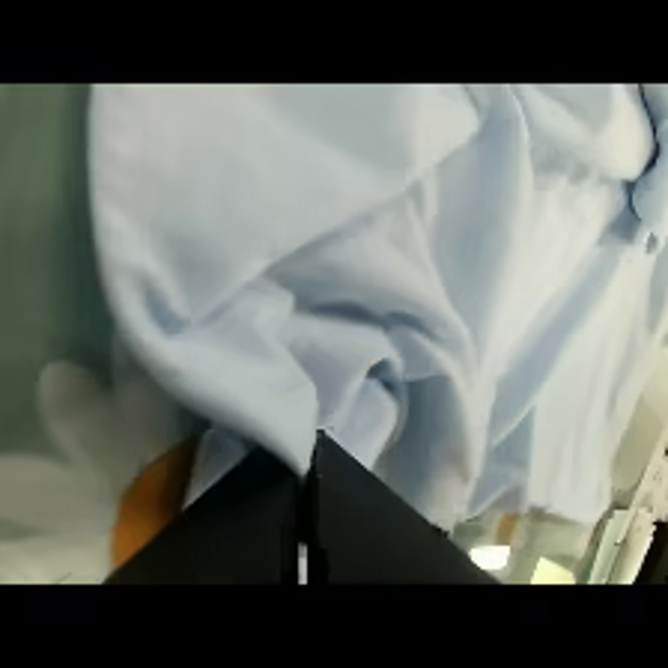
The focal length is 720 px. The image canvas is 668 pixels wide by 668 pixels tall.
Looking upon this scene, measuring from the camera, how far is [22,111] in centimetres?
12.0
